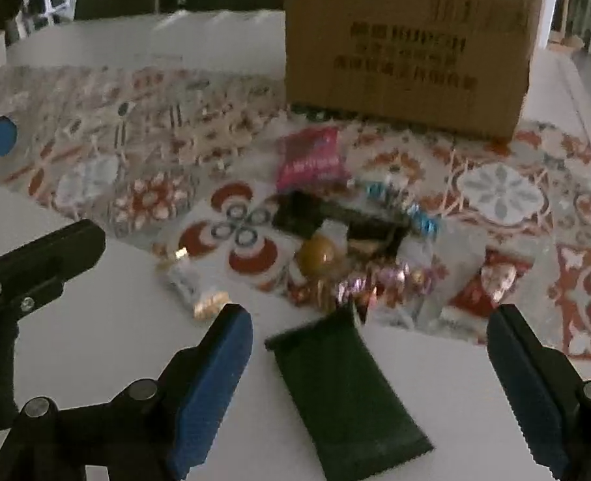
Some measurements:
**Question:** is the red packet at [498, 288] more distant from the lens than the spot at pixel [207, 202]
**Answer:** No

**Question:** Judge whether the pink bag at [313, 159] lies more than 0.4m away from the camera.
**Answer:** No

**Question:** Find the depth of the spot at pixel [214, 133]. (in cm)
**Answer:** 38.4cm

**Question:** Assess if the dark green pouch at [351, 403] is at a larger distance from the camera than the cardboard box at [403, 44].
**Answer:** No

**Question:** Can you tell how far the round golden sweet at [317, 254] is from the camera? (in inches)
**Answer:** 9.7in

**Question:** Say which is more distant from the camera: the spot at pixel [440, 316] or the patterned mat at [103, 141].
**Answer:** The patterned mat at [103, 141]

